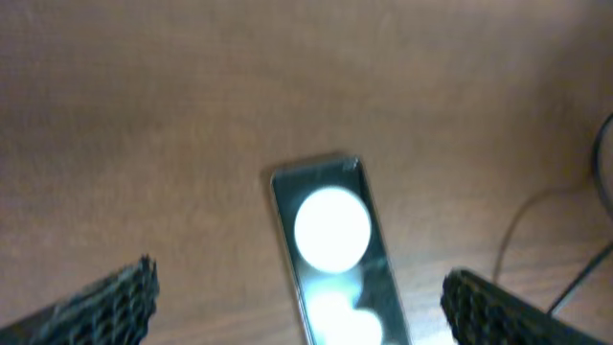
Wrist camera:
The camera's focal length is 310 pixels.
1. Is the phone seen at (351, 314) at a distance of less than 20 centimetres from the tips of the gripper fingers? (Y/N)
Y
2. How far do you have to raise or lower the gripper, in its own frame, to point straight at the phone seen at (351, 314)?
10.5 centimetres down
